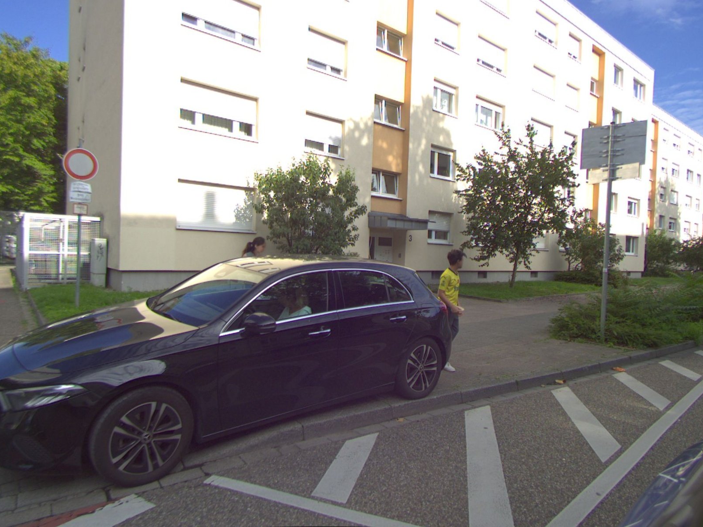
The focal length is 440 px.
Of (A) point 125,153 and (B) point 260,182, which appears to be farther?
(B) point 260,182

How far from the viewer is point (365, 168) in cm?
1637

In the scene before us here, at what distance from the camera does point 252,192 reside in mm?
13597

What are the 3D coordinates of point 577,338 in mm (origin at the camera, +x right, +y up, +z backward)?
(4151, -1337, -8380)

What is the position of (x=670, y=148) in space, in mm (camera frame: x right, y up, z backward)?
(31295, 10972, -45099)

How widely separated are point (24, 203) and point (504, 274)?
24.3m

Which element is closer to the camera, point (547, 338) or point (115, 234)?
point (547, 338)

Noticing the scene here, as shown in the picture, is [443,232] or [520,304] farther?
[443,232]

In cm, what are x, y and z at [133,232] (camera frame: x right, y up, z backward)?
(-580, 78, -1121)

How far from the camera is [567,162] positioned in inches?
620

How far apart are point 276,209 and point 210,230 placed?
2248 mm

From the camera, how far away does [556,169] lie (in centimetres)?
1675

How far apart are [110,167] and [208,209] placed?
3.00 m

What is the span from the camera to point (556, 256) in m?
26.0

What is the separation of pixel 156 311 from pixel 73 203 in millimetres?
18258

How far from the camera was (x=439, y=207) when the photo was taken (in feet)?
62.8

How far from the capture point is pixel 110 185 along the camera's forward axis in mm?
12222

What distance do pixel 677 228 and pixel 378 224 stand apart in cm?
4511

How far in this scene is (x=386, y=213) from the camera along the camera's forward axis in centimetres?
1758

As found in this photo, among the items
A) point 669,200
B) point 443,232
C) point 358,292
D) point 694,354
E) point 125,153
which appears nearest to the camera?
point 358,292

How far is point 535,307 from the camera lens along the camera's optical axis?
528 inches

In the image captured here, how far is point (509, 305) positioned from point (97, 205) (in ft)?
44.0

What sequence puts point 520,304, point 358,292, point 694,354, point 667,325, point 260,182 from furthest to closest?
point 520,304, point 260,182, point 667,325, point 694,354, point 358,292
